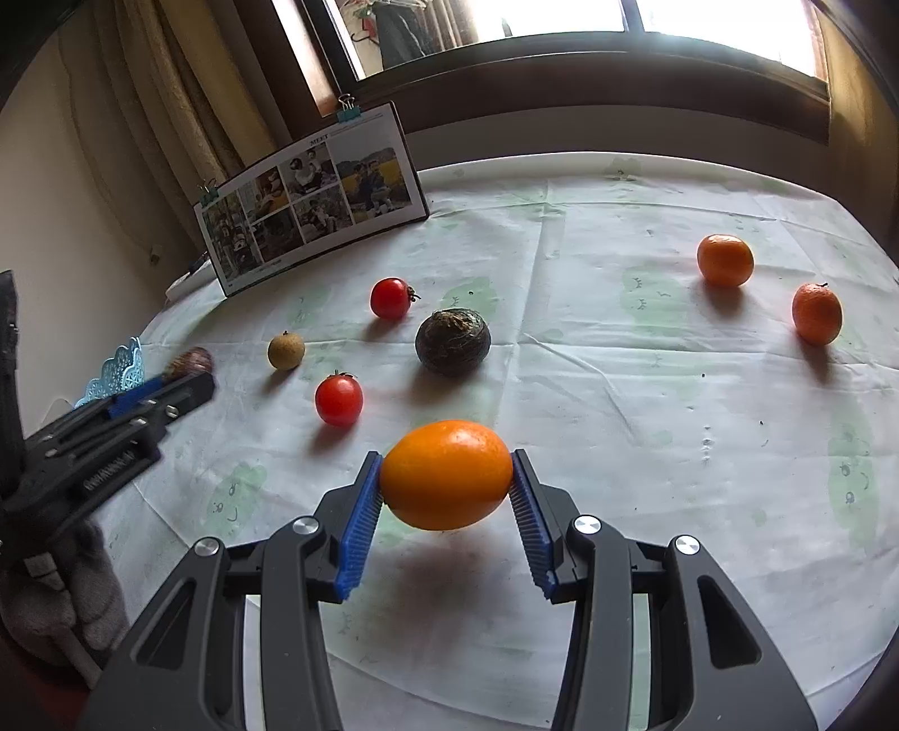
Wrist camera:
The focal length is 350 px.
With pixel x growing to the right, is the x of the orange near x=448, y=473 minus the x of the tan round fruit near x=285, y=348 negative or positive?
positive
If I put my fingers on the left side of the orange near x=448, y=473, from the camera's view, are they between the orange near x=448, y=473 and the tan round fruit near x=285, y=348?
yes
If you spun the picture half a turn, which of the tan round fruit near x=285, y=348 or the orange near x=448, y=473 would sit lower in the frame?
the tan round fruit
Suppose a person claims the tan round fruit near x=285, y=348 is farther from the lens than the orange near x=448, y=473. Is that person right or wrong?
right
